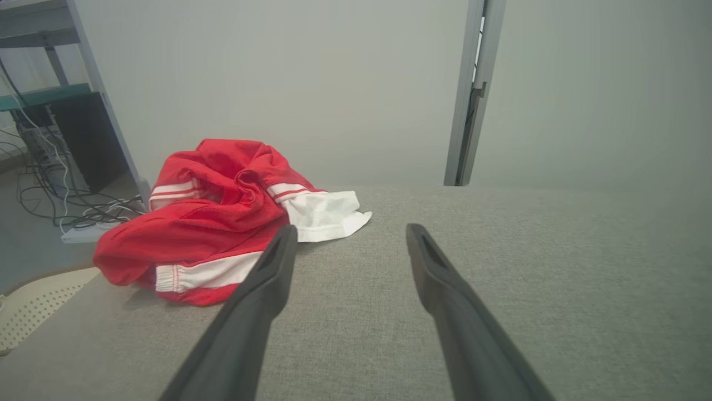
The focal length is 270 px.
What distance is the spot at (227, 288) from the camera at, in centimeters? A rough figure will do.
24cm
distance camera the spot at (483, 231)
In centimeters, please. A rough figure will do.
32cm
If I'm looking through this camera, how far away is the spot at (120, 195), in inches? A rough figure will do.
51in
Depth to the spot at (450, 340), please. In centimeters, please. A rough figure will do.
7cm
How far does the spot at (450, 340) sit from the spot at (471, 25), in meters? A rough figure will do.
0.69m
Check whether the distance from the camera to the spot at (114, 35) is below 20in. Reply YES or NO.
NO
